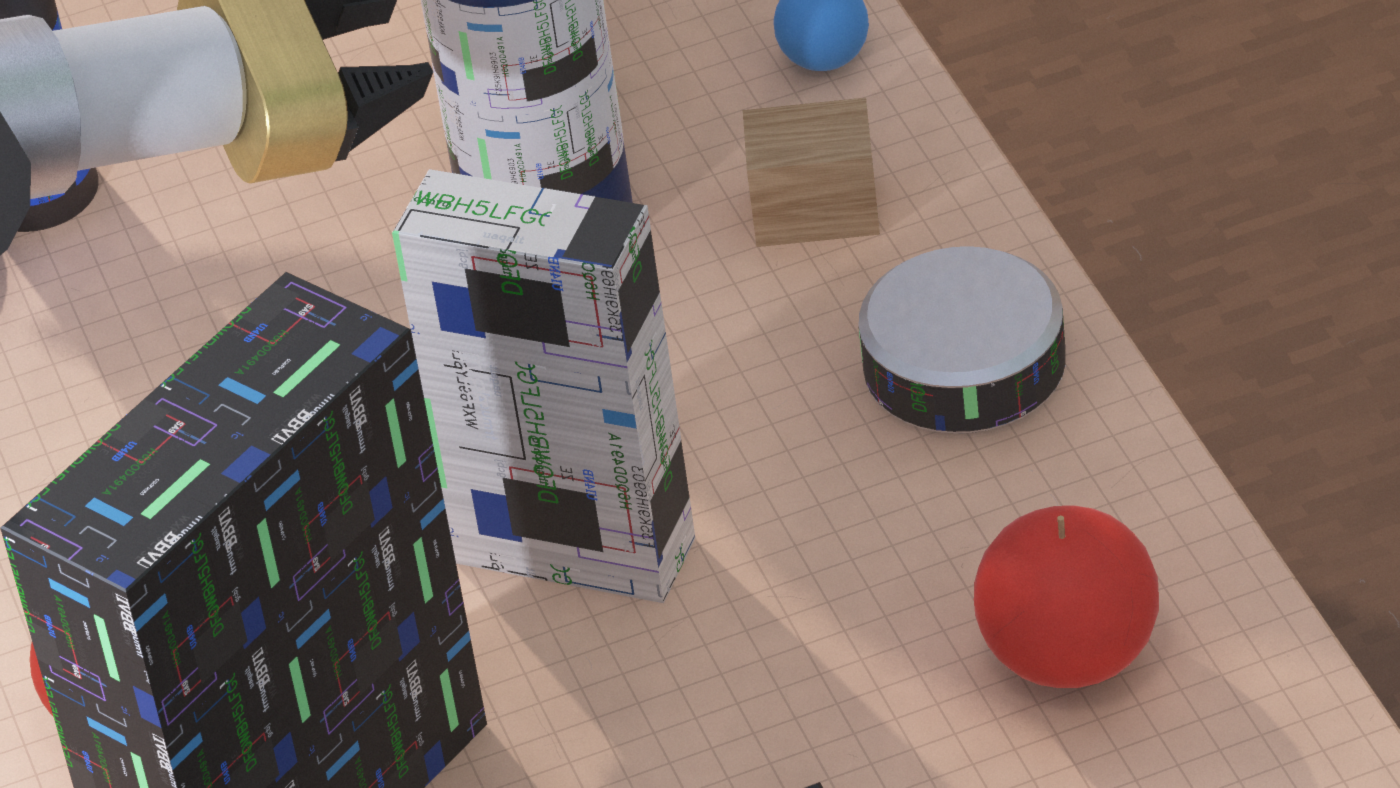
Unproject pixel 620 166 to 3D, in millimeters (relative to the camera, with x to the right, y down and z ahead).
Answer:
(-34, -98, 2127)

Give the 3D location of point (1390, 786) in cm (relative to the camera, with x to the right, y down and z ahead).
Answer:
(26.3, 15.0, 187.3)

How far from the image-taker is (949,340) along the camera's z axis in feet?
6.65

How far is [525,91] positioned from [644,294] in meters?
0.20

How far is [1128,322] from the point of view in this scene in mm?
3043

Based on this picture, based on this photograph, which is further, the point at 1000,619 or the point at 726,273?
the point at 726,273

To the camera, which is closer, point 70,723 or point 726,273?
point 70,723

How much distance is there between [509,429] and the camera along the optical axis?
1941mm

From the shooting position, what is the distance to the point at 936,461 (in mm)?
2026

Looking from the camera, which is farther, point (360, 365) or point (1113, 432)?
point (1113, 432)

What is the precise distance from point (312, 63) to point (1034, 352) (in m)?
0.32

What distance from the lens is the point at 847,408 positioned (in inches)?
80.88

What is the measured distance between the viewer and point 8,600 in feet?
6.63

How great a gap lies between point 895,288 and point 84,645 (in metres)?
0.44

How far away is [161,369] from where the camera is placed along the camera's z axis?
2115mm

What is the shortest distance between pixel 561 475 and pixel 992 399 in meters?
0.19

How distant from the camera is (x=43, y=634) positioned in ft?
5.82

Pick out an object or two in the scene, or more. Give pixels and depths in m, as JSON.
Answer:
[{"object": "box", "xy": [547, 383], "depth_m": 1.914}]
